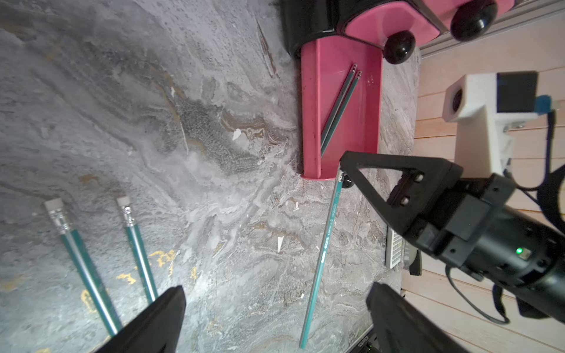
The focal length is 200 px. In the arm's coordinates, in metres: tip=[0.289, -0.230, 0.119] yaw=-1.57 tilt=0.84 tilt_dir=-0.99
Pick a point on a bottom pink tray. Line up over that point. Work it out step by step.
Bottom pink tray: at (330, 54)
Going straight down, the gripper lands at: (195, 238)
Error right in the image ≈ 0.169 m
Error up in the image ≈ 0.197 m
Image right, in the arm's axes = (cos(yaw), sin(yaw)) = (cos(-1.57), sin(-1.57)) = (0.001, -1.000)
Image up, in the arm's axes = (-sin(yaw), cos(yaw)) = (1.000, 0.001)
Move = error right · image right + error up · image up = 0.169 · (0.001, -1.000) + 0.197 · (1.000, 0.001) = (0.197, -0.169) m
New position = tip + move = (0.289, -0.230) + (0.197, -0.169) = (0.486, -0.399) m
Length of the move = √(0.197² + (-0.169)²) = 0.260 m
Lined up before the move (within 0.02 m)? 0.260 ≥ 0.02, so no
